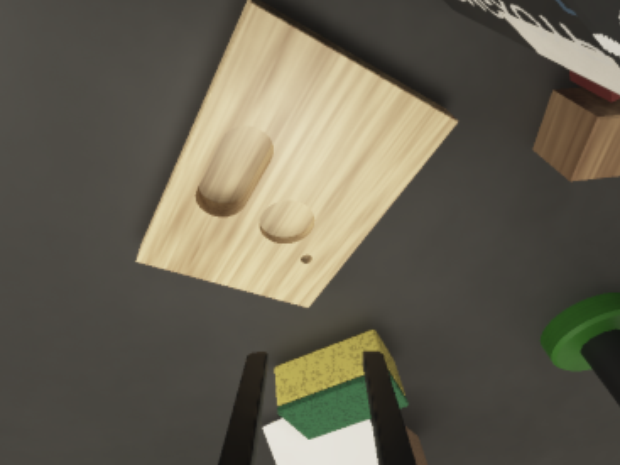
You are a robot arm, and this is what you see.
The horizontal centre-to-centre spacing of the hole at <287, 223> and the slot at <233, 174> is 0.044 m.
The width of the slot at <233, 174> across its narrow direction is 0.027 m.
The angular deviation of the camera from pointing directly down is 41 deg.
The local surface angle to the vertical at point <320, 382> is 1 deg.
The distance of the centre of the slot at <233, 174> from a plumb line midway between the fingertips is 0.028 m.
